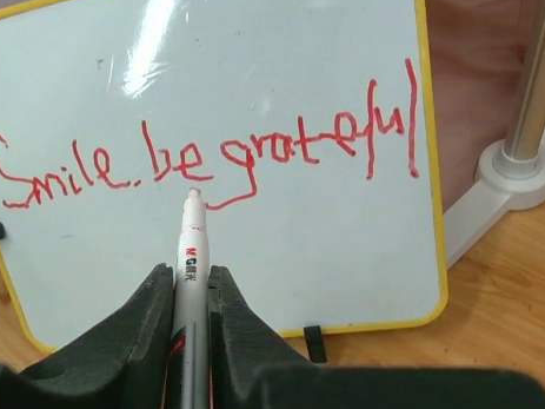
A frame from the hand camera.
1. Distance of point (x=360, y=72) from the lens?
32.6 cm
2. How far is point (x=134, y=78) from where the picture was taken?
34.2 cm
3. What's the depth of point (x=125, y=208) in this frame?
37.5 cm
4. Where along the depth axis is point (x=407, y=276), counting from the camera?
36.7 cm
